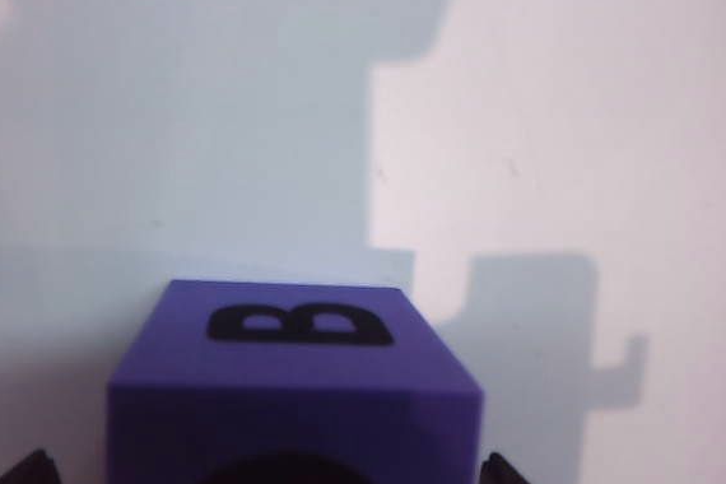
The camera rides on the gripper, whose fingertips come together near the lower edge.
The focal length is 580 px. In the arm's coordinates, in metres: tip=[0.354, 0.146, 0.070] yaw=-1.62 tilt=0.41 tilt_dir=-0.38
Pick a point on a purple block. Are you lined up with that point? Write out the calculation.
Purple block: pixel (294, 418)
Spot straight below the gripper: (271, 474)
Error right in the image: about 0.003 m
Error up in the image: about 0.017 m
Image right, in the arm's axes = (cos(yaw), sin(yaw)) = (cos(-1.62), sin(-1.62)) = (-0.049, -0.999)
Image up, in the arm's axes = (-sin(yaw), cos(yaw)) = (0.999, -0.049)
Move = error right * image right + error up * image up = 0.003 * (-0.049, -0.999) + 0.017 * (0.999, -0.049) = (0.017, -0.004) m
New position = tip + move = (0.354, 0.146) + (0.017, -0.004) = (0.371, 0.142) m
Length of the move = sqrt(0.017^2 + (-0.004)^2) = 0.017 m
Lined up (within 0.02 m)? 0.017 < 0.02, so yes
